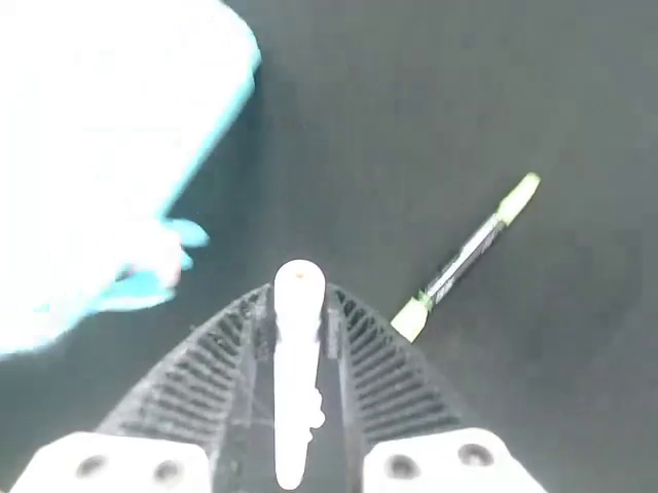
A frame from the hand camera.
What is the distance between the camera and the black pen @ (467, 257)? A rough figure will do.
278 mm
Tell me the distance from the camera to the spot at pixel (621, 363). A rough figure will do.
291 mm
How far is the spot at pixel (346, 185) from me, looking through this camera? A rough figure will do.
271 mm
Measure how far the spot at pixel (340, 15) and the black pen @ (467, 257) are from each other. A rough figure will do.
158 mm
